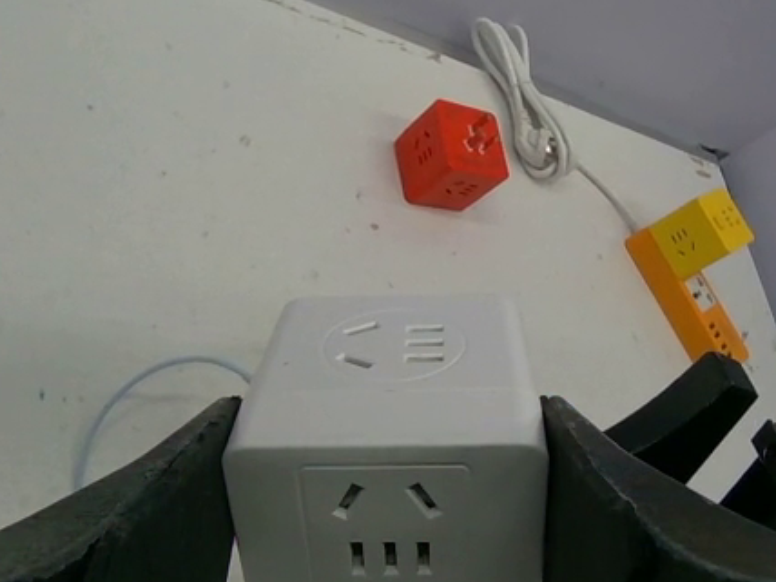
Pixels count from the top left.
### Reading the picture as a north-up map, is the white adapter cube seen at (388, 454) further north than the red socket cube seen at (452, 158)?
no

### Suppose we store range-from-camera for the red socket cube seen at (452, 158) and the white adapter cube seen at (388, 454). Which gets the maximum of the two ranges, the red socket cube seen at (452, 158) or the white adapter cube seen at (388, 454)?
the red socket cube

### Suppose a laser rangefinder on the camera measures both. Which reflection returns sooner, the white adapter cube seen at (388, 454) or the red socket cube seen at (452, 158)?
the white adapter cube

